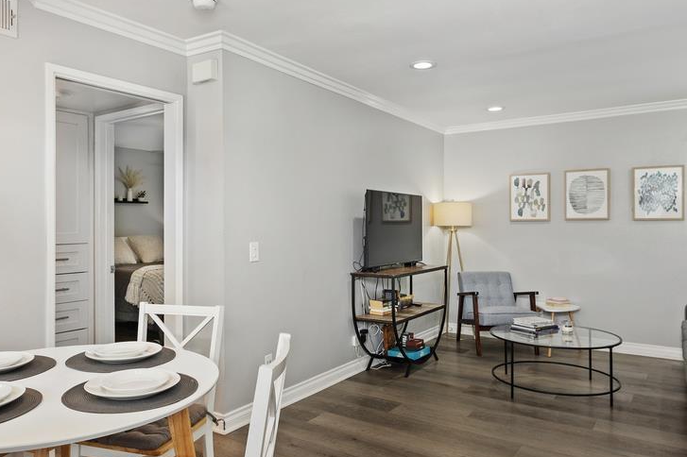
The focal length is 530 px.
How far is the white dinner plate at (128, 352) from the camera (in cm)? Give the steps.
Opposite edges: (84, 353), (162, 349)
Actual span ≈ 31.7 cm
Apparent span = √((162 - 84)² + (353 - 349)²) = 78 px
Distance from the camera = focal length · actual span / apparent span = 530 · 31.7 / 78 = 215.4 cm
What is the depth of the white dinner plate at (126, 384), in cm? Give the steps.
Opposite edges: (84, 390), (180, 379)
Actual span ≈ 31.8 cm
Apparent span = √((180 - 84)² + (390 - 379)²) = 97 px
Distance from the camera = focal length · actual span / apparent span = 530 · 31.8 / 97 = 173.8 cm
